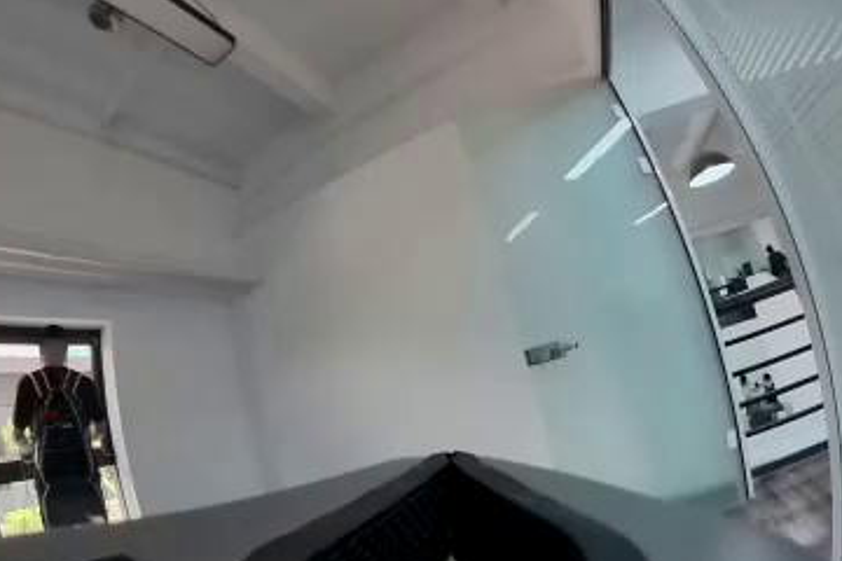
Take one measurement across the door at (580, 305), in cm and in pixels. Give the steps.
True size ≈ 85.8 cm
Endpoints: (518, 323), (690, 275)
Apparent size = √((690 - 518)² + (323 - 275)²) = 179 px
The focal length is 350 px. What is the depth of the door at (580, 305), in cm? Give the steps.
Distance = focal length × true size / apparent size = 350 × 85.8 / 179 = 167.8 cm
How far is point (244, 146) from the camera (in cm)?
276.1
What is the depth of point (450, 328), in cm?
198.0
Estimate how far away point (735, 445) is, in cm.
130.5
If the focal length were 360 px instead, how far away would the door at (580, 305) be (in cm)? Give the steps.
Distance = focal length × true size / apparent size = 360 × 85.8 / 179 = 172.6 cm
